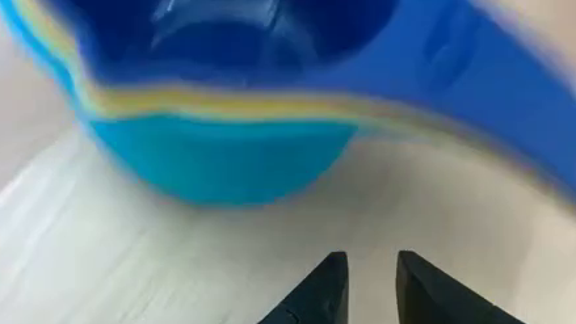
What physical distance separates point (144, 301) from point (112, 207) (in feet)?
0.090

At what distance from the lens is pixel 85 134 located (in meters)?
0.129

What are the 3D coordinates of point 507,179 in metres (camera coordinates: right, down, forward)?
(0.077, 0.006, 0.143)

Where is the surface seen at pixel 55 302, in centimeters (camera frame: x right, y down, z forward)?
(-5.6, 3.4, 10.7)

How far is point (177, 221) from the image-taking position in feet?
0.396

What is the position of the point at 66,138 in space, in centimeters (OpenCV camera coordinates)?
(-6.3, -0.6, 12.8)

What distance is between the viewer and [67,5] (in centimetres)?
8.7

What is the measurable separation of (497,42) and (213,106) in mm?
62

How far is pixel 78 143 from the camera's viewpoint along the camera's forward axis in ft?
0.419

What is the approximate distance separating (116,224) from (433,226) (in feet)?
0.305

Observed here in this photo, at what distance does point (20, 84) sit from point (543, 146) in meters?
0.142

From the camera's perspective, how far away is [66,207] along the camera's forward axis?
118 millimetres

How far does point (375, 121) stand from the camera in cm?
8.1

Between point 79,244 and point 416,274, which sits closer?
point 416,274

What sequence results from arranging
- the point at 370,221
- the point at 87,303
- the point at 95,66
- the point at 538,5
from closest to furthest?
the point at 95,66 → the point at 87,303 → the point at 370,221 → the point at 538,5

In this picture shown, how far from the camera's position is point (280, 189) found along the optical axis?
0.118 meters

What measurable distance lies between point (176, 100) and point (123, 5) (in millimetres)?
51

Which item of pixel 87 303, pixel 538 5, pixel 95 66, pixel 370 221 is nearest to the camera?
pixel 95 66

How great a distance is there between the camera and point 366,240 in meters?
0.125

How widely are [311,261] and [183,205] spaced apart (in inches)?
1.56

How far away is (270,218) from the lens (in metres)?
0.124

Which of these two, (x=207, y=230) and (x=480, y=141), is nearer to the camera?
(x=480, y=141)
